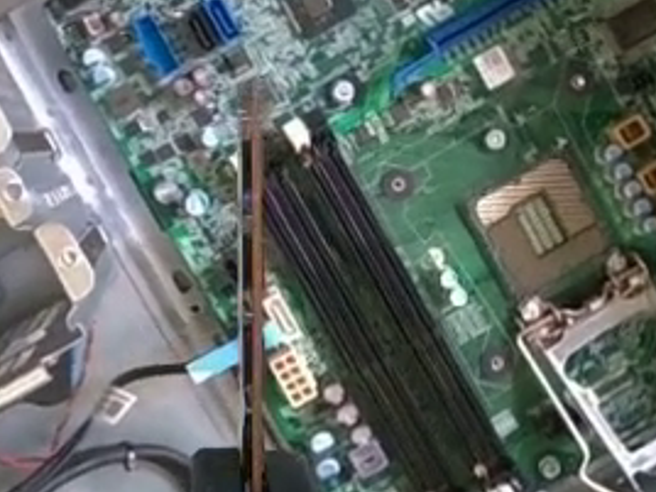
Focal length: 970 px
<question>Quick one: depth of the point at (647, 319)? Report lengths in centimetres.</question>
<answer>Around 37.8 centimetres.</answer>
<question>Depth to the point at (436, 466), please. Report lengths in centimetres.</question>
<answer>Around 36.5 centimetres.</answer>
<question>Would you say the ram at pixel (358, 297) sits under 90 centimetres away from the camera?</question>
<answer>Yep.</answer>
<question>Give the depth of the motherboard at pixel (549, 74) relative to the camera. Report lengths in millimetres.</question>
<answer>Around 362 millimetres.</answer>
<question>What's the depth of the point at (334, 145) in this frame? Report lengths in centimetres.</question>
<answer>Around 34.0 centimetres.</answer>
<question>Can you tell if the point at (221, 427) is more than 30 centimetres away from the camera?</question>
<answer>Yep.</answer>
